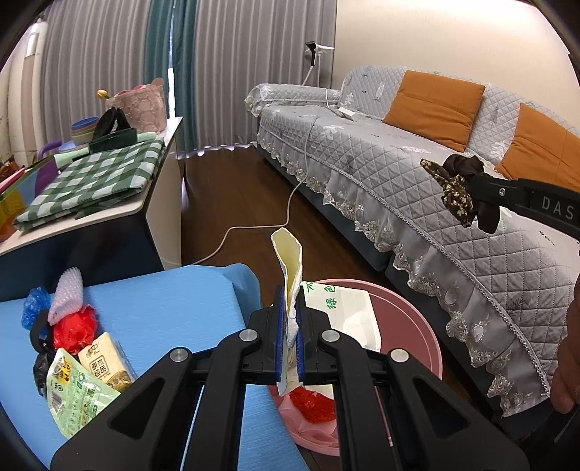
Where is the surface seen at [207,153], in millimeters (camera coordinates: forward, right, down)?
(1793, -738, -735)

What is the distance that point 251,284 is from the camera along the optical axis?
39.4 centimetres

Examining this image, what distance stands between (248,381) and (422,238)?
505 millimetres

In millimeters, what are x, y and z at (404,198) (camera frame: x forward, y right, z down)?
(481, 274, -91)

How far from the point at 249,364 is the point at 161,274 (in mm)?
249

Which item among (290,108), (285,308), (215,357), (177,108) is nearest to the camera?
(215,357)

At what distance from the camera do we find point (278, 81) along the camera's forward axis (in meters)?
1.743

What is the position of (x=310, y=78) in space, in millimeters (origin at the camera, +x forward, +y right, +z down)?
(1719, 194, -1487)

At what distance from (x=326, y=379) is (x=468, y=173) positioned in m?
0.171

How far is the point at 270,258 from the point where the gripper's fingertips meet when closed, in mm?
624

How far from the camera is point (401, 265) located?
1.745 ft

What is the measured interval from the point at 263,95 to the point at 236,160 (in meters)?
0.544

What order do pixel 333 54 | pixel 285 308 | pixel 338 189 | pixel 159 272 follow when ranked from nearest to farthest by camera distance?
pixel 285 308
pixel 159 272
pixel 338 189
pixel 333 54

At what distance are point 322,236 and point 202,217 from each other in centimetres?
52.7

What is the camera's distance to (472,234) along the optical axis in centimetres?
32.8

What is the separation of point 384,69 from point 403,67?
6.69 inches

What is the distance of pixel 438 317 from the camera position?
1.489ft

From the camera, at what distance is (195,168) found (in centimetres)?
146.8

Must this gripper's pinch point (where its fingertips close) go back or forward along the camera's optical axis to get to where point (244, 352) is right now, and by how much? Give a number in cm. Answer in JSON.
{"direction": "back", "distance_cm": 6.0}

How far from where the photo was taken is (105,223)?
0.197 metres

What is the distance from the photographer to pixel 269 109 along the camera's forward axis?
1.236 m

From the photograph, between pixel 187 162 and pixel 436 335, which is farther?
pixel 187 162

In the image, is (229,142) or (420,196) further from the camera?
(229,142)

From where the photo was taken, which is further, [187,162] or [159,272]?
[187,162]

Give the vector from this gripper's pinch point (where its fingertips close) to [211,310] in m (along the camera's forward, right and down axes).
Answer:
(0.100, -0.088, 0.049)

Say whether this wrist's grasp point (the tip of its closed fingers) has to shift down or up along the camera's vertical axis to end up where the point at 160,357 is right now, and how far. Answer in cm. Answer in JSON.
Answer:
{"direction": "down", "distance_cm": 8.8}

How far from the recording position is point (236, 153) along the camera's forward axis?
1.780 metres
